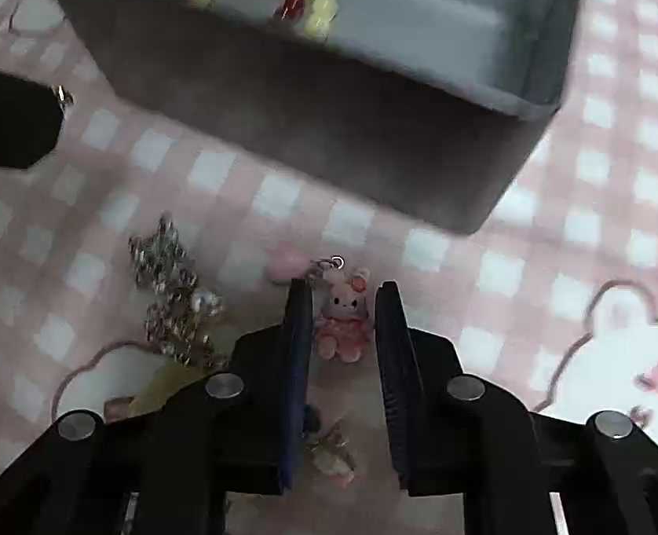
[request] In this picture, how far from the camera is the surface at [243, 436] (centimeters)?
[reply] 7.5 centimetres.
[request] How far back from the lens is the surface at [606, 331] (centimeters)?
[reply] 13.3 centimetres.
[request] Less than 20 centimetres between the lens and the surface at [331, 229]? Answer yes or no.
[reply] Yes.
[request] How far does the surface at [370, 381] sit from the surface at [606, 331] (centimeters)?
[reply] 7.4 centimetres.
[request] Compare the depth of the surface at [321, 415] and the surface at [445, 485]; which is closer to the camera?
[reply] The surface at [445, 485].
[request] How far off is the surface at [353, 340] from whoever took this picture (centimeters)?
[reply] 13.2 centimetres.
